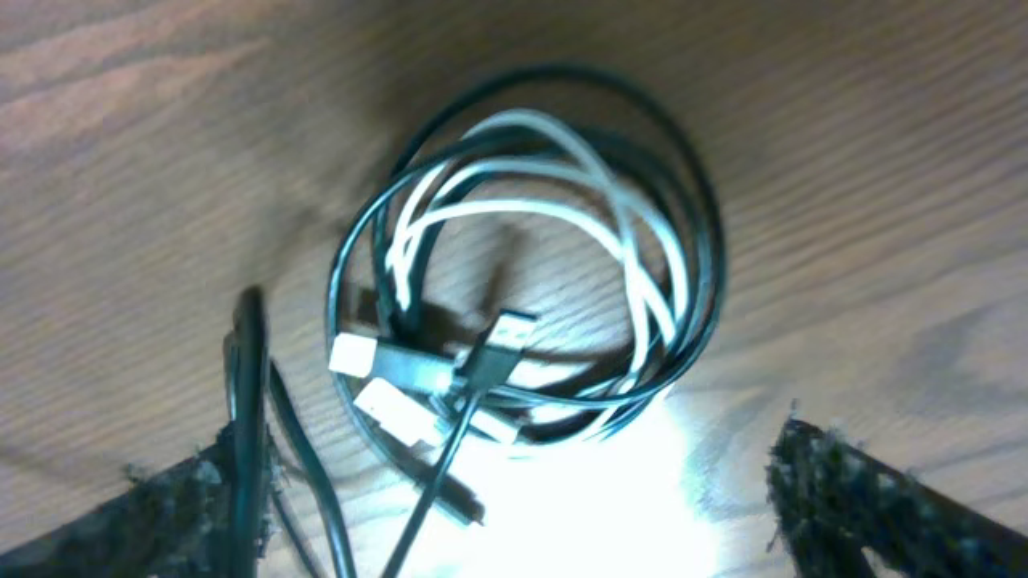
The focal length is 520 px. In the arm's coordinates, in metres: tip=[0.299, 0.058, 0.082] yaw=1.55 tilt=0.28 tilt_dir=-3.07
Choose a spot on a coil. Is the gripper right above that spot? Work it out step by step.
Coil: pixel (530, 275)
Spot straight below the gripper: (516, 348)
Error right in the image ≈ 0.004 m
Error up in the image ≈ 0.026 m
Image right, in the arm's axes = (cos(yaw), sin(yaw)) = (cos(1.55), sin(1.55)) = (0.021, 1.000)
Image up, in the arm's axes = (-sin(yaw), cos(yaw)) = (-1.000, 0.021)
Move = error right × image right + error up × image up = 0.004 × (0.021, 1.000) + 0.026 × (-1.000, 0.021) = (-0.026, 0.005) m
New position = tip + move = (0.299, 0.058) + (-0.026, 0.005) = (0.273, 0.063) m
Length of the move = √((-0.026)² + 0.005²) = 0.026 m
Lined up (within 0.02 m)? 0.026 ≥ 0.02, so no
